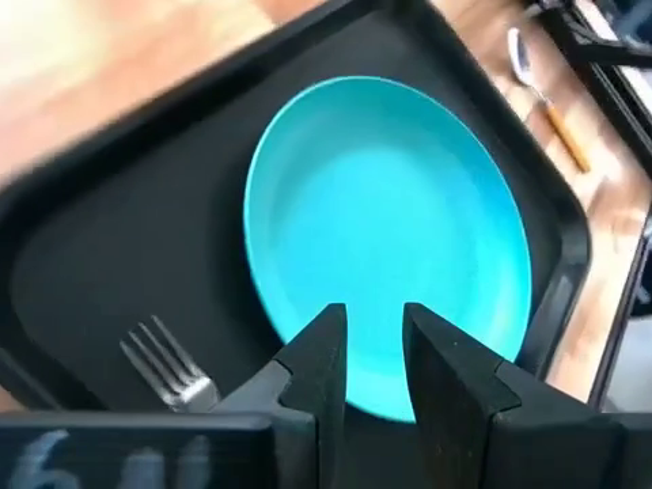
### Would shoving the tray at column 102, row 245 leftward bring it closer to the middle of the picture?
no

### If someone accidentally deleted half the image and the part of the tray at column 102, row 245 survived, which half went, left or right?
right

